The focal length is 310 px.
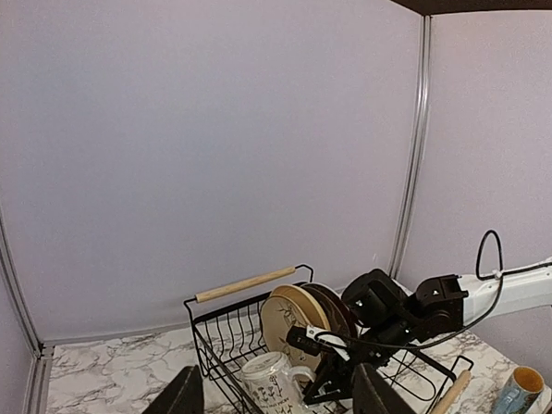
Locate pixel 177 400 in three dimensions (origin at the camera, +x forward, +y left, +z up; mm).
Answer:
(68, 26, -50)

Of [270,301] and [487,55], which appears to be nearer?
[270,301]

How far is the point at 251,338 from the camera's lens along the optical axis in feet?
2.437

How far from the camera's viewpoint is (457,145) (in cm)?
84.4

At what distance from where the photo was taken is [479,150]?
30.48 inches

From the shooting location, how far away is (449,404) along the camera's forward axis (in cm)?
33.6

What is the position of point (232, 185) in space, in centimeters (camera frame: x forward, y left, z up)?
(74.1, 10.4, 5.1)

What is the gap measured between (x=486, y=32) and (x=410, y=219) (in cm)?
67.8

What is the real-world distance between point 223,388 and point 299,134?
623 millimetres

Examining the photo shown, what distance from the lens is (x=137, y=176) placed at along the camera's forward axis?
632 millimetres

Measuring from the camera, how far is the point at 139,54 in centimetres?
55.5

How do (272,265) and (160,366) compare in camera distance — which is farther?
(272,265)

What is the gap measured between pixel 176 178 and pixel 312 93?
398 mm

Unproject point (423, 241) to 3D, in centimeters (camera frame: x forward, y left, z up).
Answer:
(99.3, -51.1, -11.5)

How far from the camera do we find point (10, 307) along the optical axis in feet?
1.731

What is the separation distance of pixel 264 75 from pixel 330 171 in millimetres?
320

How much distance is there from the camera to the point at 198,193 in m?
0.708

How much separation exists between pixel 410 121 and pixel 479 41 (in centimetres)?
35.7

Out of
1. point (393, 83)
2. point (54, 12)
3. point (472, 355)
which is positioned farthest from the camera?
point (393, 83)

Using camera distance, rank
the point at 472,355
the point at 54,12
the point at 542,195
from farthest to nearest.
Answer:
the point at 472,355 → the point at 542,195 → the point at 54,12

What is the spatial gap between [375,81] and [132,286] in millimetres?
866

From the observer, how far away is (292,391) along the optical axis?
43.3 centimetres
